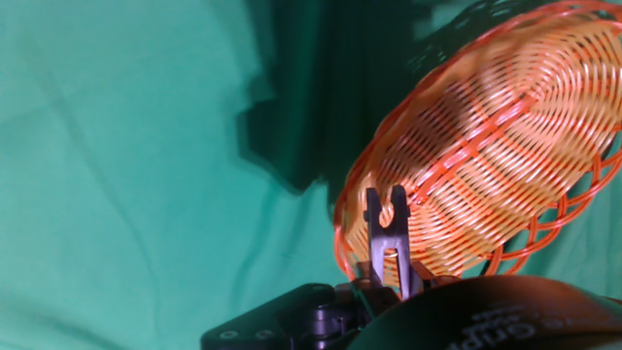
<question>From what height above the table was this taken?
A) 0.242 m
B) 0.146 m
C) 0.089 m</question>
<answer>A</answer>
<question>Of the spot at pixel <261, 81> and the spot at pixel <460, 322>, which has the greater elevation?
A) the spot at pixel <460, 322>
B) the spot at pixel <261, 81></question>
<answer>A</answer>
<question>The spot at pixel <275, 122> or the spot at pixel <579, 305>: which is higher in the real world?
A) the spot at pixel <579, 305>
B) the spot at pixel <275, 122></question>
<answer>A</answer>
